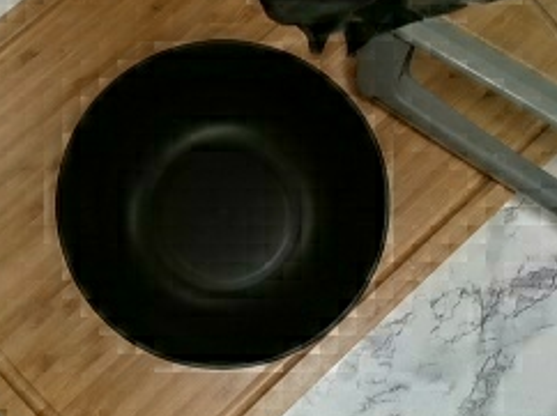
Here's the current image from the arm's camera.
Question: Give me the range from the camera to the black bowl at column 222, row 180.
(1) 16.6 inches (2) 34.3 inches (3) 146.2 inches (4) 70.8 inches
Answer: 1

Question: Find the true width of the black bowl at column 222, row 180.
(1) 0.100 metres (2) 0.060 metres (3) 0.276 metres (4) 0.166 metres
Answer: 4

